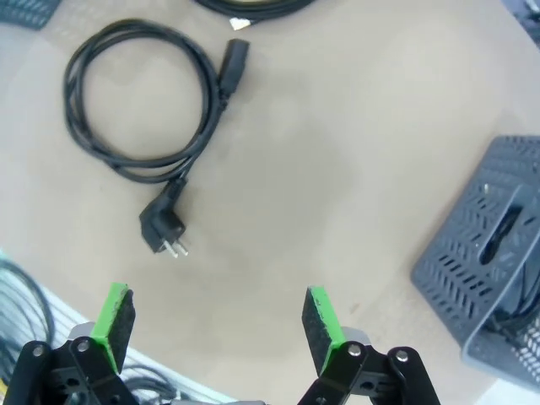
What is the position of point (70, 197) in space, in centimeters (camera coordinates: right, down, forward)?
(-20.4, -1.4, 26.8)

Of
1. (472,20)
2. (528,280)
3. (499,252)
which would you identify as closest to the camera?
(499,252)

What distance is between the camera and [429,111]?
0.860 ft

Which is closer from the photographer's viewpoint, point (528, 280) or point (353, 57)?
point (353, 57)

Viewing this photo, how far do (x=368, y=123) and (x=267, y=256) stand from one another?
6.16 inches

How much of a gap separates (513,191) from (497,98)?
0.408 feet

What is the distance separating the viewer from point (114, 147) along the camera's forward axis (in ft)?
0.849

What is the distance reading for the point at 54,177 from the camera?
0.262 m

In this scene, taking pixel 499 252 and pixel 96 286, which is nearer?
pixel 499 252

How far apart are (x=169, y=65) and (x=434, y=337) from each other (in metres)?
0.425

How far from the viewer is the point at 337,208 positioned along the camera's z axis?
282 millimetres

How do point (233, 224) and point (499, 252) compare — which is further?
point (233, 224)

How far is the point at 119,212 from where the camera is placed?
0.898 feet

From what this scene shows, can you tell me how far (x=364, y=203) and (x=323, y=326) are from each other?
0.641 feet

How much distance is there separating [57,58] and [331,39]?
0.895 feet

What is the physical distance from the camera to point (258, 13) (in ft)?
0.744

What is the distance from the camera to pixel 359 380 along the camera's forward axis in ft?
0.281

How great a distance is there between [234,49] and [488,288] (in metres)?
0.276

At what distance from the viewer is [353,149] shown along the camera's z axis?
269 mm

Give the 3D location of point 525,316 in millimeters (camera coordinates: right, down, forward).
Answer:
(337, 141, 285)

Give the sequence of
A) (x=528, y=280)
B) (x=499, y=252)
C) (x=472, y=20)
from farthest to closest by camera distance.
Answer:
1. (x=528, y=280)
2. (x=472, y=20)
3. (x=499, y=252)

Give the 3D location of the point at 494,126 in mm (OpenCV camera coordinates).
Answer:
(247, -93, 267)

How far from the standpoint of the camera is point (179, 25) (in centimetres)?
23.6
